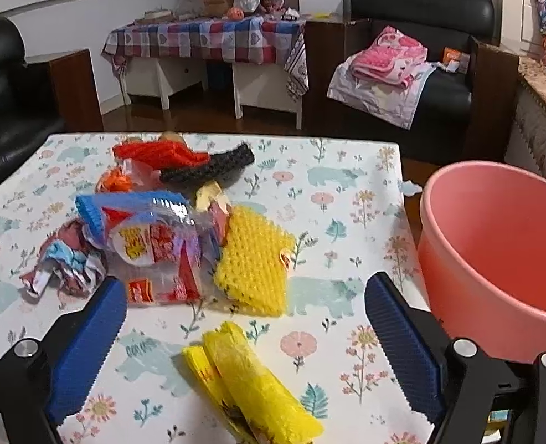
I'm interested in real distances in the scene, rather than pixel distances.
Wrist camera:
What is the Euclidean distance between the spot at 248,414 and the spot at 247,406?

Around 0.4 cm, point to point.

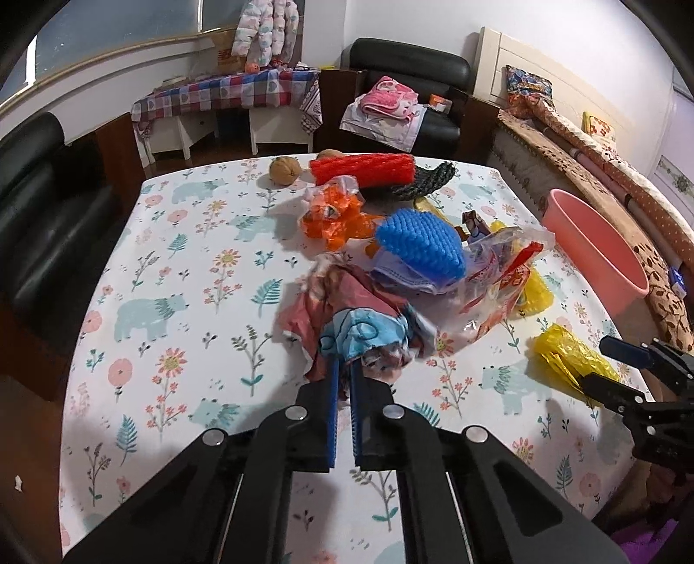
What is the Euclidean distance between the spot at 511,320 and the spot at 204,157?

Around 186.0 cm, point to point.

